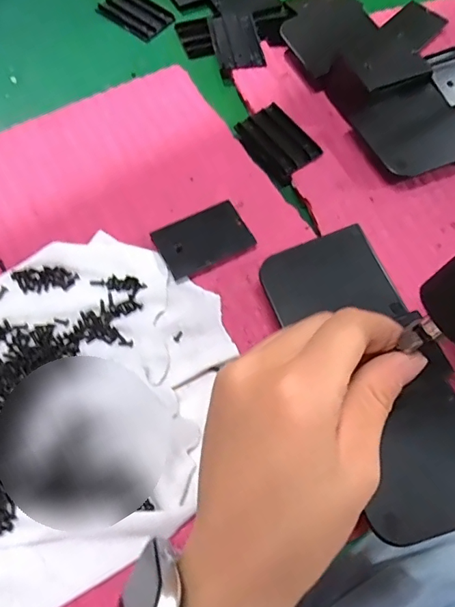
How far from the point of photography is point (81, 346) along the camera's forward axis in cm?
26.4

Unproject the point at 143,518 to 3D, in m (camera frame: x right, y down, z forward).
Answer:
(-0.040, 0.102, 0.230)

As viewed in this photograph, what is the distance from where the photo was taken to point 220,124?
339 millimetres

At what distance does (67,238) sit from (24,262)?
2.9 cm

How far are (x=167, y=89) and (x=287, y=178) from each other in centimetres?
11.3

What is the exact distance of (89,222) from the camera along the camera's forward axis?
0.985 ft

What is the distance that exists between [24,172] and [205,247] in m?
0.129

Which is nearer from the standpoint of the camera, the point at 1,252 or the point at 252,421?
the point at 252,421

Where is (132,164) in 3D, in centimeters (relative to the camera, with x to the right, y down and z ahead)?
(-6.3, -9.2, 32.2)

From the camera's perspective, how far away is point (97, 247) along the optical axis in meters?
0.291

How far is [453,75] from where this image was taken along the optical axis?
1.185ft

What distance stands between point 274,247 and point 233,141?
8.7 centimetres

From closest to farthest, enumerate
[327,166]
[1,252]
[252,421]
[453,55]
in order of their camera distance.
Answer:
[252,421] → [1,252] → [327,166] → [453,55]

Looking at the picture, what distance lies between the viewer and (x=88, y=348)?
0.264 m

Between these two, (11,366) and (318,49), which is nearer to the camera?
(11,366)

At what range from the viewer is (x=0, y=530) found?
22.6 centimetres

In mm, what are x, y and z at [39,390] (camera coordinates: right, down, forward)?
(-97, 45, 250)

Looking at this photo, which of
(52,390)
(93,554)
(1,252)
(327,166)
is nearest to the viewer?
(93,554)

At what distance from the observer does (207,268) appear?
0.289 meters

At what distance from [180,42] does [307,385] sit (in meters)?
0.320

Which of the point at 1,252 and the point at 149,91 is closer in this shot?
the point at 1,252

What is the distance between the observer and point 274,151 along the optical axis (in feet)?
1.073

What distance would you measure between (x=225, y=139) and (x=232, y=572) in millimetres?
263
